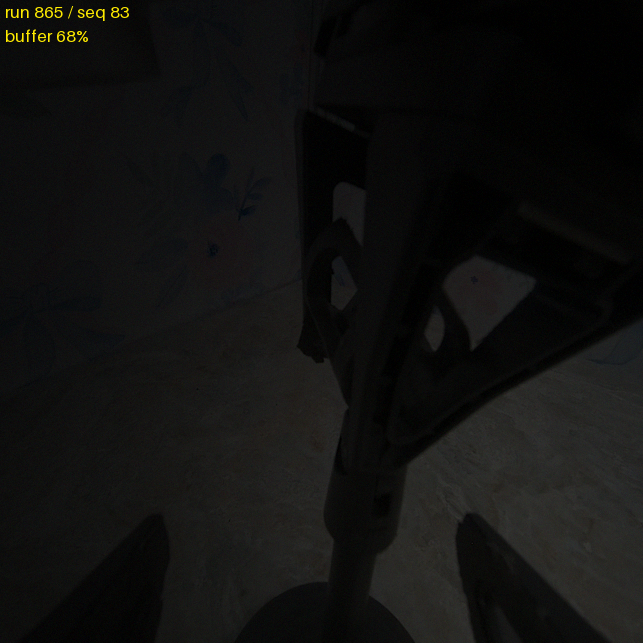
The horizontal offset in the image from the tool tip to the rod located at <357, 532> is 0.5in right.
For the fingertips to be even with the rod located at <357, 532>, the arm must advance 0.5in.
